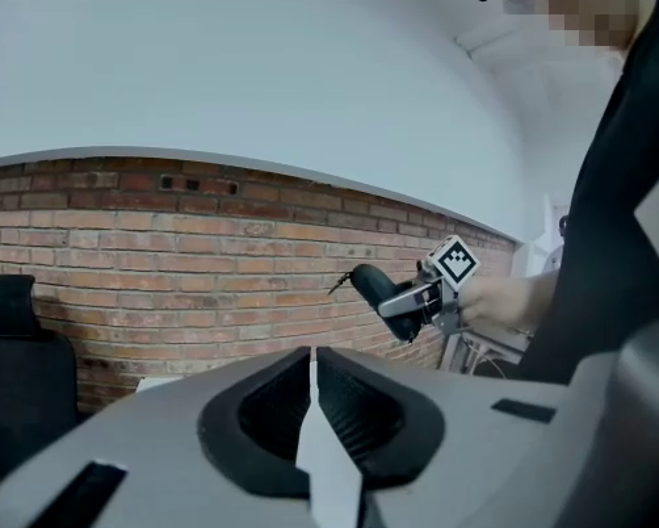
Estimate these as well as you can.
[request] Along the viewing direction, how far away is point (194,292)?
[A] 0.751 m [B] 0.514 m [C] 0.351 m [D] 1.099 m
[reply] B
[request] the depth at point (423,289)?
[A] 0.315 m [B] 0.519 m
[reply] A
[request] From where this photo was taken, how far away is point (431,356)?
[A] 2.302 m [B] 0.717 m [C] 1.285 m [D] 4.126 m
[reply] C
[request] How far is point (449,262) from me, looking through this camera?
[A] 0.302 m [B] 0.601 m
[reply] A
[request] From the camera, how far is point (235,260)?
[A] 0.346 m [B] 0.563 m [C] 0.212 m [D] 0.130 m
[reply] B
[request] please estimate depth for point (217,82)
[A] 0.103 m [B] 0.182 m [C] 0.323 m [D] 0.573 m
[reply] C
